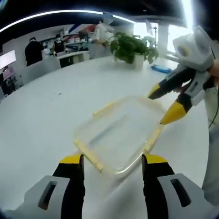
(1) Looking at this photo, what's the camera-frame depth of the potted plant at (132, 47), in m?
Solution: Approx. 0.538 metres
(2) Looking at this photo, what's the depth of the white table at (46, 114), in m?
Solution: Approx. 0.298 metres
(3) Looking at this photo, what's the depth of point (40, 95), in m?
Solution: Approx. 0.428 metres
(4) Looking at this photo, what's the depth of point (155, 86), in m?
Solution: Approx. 0.209 metres
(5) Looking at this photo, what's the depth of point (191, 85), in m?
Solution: Approx. 0.120 metres
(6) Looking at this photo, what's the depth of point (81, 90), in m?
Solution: Approx. 0.416 metres
